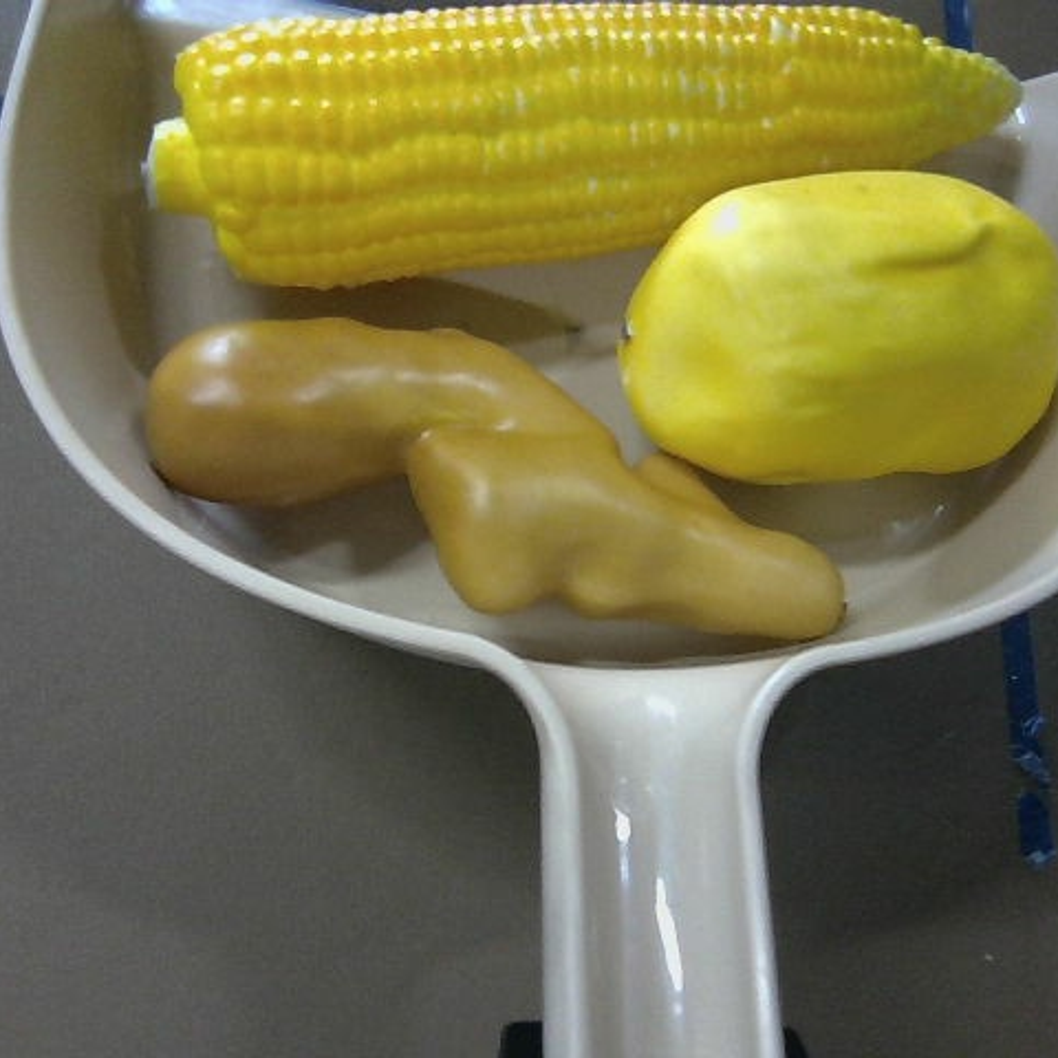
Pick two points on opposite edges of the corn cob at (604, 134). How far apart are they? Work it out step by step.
True size ≈ 18.2 cm
Endpoints: (148, 162), (1008, 110)
Size in the image = √((1008 - 148)² + (162 - 110)²) = 862 px
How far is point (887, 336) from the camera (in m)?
0.186
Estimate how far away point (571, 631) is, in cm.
20.2
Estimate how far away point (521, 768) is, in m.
0.225
